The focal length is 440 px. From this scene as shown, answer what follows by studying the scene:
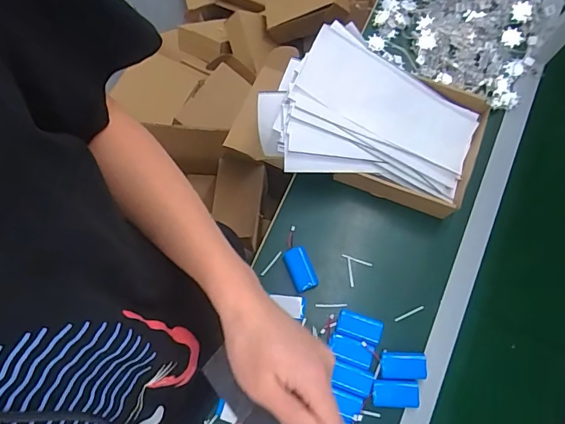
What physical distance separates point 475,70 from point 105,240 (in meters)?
0.69

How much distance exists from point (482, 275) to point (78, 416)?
70.0cm

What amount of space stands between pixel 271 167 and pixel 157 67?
0.41 meters

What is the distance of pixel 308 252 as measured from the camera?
70.7 cm

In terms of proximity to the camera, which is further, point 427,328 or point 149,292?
point 427,328

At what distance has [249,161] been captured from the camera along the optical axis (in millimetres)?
993

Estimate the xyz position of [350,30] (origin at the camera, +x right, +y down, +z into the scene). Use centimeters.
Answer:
(10.8, -28.8, 68.4)

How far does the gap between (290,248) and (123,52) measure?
0.40 metres

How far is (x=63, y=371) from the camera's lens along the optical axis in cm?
27.9

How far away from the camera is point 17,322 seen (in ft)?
0.78

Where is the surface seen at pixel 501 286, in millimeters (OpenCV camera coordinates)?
(392, 133, 773)

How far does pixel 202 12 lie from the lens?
5.105 feet

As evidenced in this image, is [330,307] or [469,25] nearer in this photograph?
[330,307]

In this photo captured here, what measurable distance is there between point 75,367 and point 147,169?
177 millimetres

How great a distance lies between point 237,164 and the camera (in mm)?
987

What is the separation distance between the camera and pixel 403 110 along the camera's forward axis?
660 millimetres

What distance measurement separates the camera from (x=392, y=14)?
806 mm

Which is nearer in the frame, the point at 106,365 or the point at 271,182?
the point at 106,365

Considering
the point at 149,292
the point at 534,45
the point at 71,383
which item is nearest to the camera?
the point at 71,383

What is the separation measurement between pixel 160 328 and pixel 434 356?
0.45 metres

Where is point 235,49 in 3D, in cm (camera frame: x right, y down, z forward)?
(-12.7, -44.2, 118.6)

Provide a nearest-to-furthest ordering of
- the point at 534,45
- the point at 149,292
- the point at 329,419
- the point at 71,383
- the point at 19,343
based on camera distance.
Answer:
the point at 19,343, the point at 71,383, the point at 329,419, the point at 149,292, the point at 534,45

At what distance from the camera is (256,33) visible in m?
1.14
